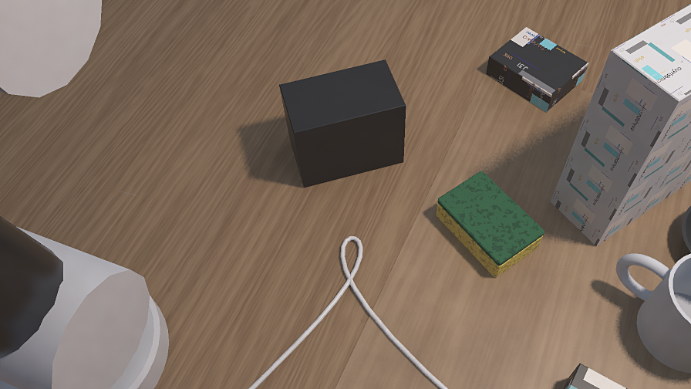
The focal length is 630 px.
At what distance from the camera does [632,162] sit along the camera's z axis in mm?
505

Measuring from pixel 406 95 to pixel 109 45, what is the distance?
1.266ft

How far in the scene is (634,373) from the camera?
0.537 meters

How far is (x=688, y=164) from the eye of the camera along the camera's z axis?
1.905ft

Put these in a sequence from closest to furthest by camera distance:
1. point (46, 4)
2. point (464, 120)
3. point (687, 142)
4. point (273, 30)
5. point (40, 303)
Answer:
point (46, 4) < point (40, 303) < point (687, 142) < point (464, 120) < point (273, 30)

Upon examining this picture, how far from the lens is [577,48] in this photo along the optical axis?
2.481 ft

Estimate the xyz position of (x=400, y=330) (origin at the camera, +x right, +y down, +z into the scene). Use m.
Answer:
(0.050, 0.123, 0.569)

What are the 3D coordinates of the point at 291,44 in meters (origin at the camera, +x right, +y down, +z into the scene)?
(-0.068, -0.187, 0.785)

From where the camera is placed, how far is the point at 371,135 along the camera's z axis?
622 millimetres

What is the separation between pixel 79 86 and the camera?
2.504 feet

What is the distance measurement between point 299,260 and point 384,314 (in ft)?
0.327

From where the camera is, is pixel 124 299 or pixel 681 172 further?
pixel 681 172

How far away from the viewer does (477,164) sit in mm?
667

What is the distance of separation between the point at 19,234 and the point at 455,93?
484 mm

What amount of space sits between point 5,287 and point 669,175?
54.1cm

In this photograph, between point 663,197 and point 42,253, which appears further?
point 663,197

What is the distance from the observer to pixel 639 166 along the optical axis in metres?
0.500
